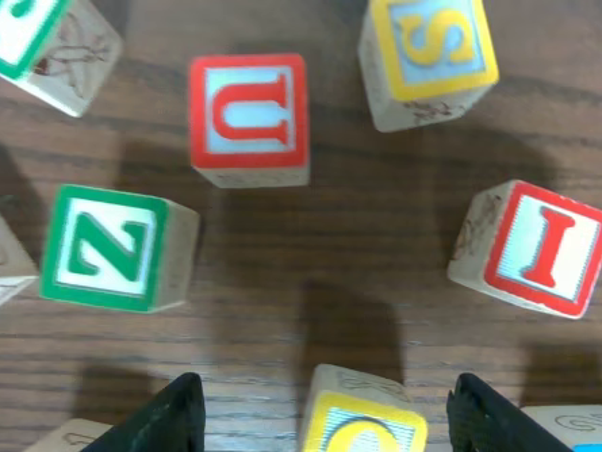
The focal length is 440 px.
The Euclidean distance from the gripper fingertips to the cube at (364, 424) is 2.3 cm.
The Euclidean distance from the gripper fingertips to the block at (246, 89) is 7.9 cm.
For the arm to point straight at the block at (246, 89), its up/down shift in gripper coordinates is 5.8 cm up.
